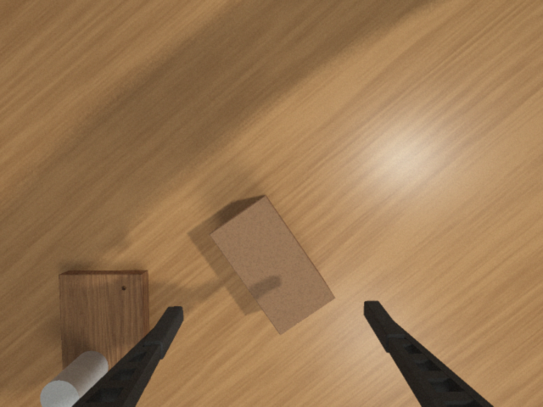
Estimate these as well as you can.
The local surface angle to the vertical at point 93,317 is 90 deg.
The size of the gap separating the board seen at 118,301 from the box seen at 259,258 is 8.1 cm.
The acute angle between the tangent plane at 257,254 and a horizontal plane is 0 deg.
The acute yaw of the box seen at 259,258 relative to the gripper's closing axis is 57 deg.
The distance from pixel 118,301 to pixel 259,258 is 14.3 cm.
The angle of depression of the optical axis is 87 deg.
